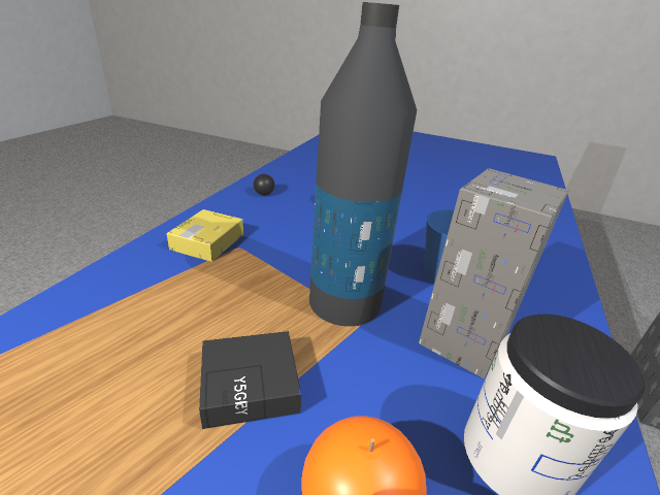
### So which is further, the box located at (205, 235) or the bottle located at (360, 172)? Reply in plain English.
The more distant is the box.

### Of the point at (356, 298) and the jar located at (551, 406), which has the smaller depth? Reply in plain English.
The jar located at (551, 406) is closer.

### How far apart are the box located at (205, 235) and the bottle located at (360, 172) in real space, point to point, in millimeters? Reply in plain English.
~277 mm

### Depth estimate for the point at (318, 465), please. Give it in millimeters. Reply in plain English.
The camera is 243 mm from the point at (318, 465).

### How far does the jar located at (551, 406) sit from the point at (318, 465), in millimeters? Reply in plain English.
I'd say 149 mm.

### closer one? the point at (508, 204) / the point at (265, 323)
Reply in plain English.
The point at (508, 204) is closer.

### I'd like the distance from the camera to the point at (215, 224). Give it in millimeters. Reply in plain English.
It's 561 mm away.

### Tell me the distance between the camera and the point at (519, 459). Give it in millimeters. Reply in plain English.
Close to 267 mm.

